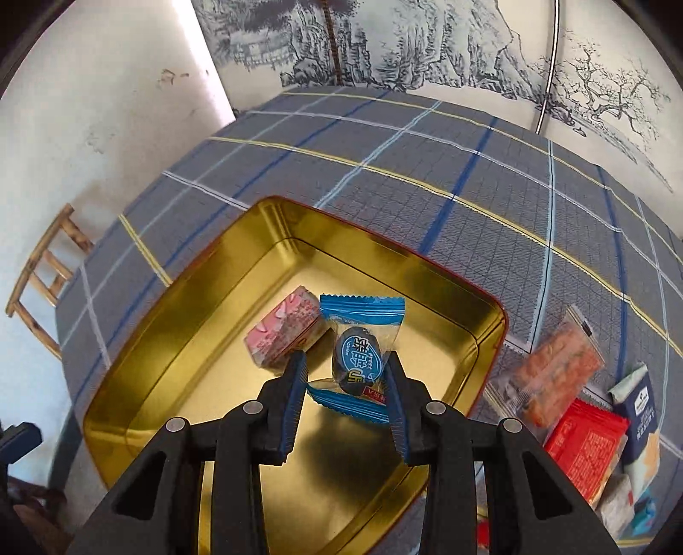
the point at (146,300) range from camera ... 21 cm
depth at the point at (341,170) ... 26 cm
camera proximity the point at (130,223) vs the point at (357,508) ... the point at (357,508)
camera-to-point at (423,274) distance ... 14 cm
